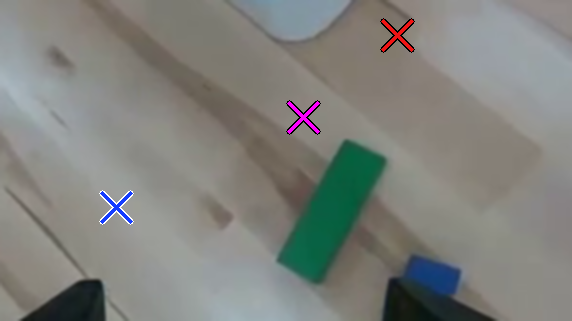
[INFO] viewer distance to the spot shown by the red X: 0.357m
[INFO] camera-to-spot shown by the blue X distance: 0.362m
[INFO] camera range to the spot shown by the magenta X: 0.356m
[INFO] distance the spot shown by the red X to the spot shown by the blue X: 0.185m
